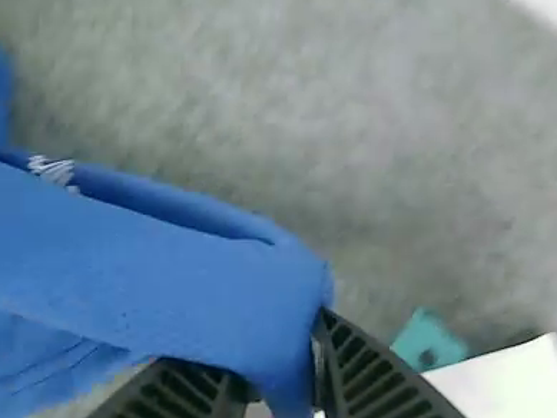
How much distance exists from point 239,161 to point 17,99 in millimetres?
113

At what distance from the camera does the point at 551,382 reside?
318 mm

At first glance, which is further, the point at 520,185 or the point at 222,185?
the point at 520,185

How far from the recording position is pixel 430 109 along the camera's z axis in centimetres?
40.0

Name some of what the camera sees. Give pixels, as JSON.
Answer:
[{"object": "blue shirt", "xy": [79, 259]}]

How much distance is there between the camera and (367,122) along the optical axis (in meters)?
0.39

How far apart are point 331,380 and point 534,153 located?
1.161 ft

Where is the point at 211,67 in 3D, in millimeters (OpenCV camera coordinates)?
(-37, -78, 365)

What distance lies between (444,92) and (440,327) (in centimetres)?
15.3

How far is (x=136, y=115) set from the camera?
0.35 m

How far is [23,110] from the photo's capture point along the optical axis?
1.093ft

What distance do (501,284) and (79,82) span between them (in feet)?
0.89

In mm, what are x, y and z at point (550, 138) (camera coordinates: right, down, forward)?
(184, -48, 424)

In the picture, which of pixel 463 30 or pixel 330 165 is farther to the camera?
pixel 463 30

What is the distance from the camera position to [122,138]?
1.128 feet

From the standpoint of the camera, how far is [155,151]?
348mm

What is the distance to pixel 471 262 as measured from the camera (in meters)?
0.39

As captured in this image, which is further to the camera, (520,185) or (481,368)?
(520,185)
